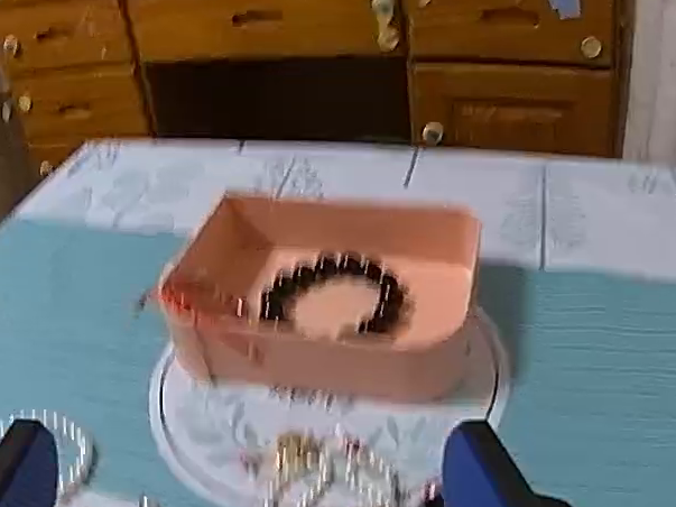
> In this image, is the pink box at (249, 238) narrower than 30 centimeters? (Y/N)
Y
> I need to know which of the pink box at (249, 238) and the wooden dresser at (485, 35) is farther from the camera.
wooden dresser
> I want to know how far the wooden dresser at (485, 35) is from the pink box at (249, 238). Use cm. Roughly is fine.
70
